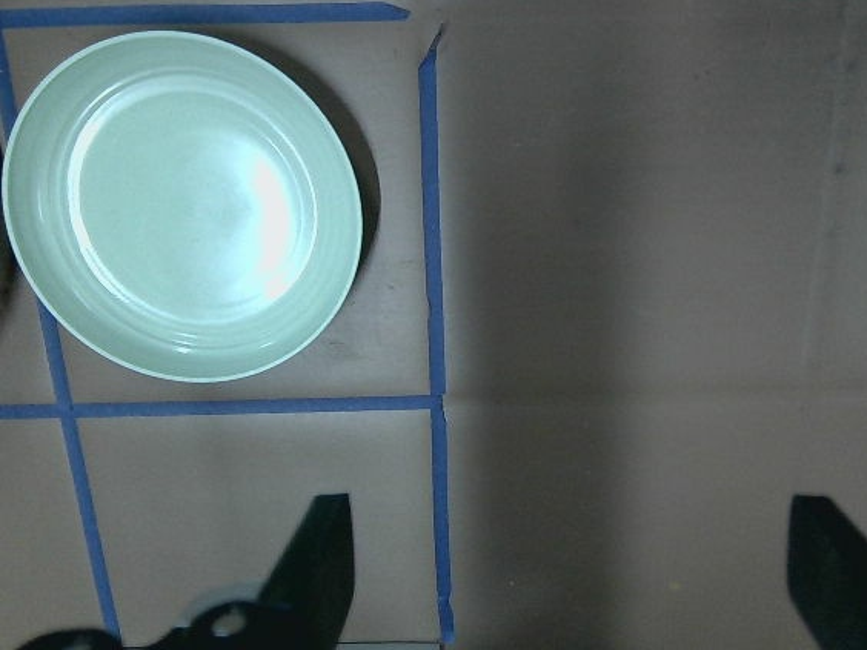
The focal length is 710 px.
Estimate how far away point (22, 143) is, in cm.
39.2
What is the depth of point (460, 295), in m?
0.45
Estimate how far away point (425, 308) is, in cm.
44.8
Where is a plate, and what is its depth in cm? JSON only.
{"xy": [182, 212], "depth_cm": 42.3}
